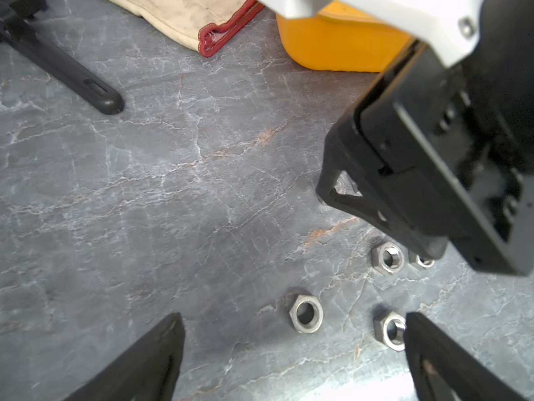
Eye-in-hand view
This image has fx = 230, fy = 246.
can u tell if the nut near (x=305, y=313) is left or right of gripper

right

would 9.1 centimetres of forward travel leave the gripper short of the nut near (x=305, y=313)

No.

